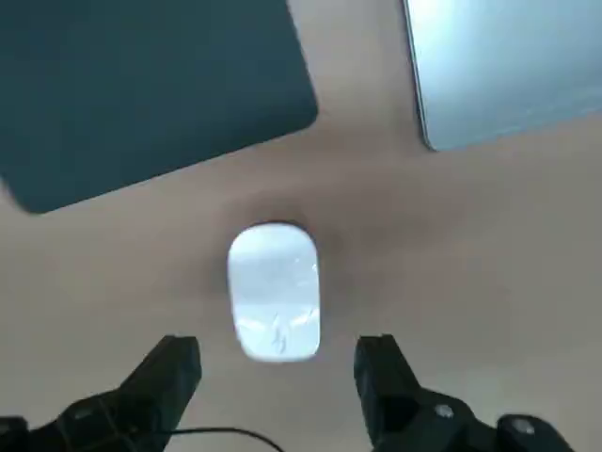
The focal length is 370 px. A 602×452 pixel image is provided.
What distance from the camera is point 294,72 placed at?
0.20 m

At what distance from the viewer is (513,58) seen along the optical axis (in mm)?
188

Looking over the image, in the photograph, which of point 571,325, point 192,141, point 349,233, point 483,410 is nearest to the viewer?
point 192,141

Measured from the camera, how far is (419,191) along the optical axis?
22.8 centimetres

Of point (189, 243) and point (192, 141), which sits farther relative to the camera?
point (189, 243)

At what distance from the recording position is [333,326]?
0.27 m

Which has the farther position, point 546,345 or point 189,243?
point 546,345

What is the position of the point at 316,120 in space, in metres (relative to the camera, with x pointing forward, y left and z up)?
(0.213, -0.007, 0.064)

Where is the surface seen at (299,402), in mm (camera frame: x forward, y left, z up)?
(308, 4, -147)

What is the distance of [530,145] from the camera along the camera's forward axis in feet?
0.70

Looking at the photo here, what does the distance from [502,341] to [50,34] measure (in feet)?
1.17

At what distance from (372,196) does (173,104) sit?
132 millimetres

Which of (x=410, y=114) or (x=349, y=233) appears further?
(x=349, y=233)

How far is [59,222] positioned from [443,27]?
263 mm

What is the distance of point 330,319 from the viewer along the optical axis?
271mm

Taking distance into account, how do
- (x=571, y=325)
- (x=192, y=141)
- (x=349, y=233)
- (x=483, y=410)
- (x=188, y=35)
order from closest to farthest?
1. (x=188, y=35)
2. (x=192, y=141)
3. (x=349, y=233)
4. (x=571, y=325)
5. (x=483, y=410)

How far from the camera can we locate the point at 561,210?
0.23 m

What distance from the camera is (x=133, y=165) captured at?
0.744ft

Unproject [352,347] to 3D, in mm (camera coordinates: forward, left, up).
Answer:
(281, -37, -91)

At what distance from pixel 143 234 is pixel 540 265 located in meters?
0.27

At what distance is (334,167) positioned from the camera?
8.81 inches

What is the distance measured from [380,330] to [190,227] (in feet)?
0.52

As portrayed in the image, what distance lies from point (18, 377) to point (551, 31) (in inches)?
17.61
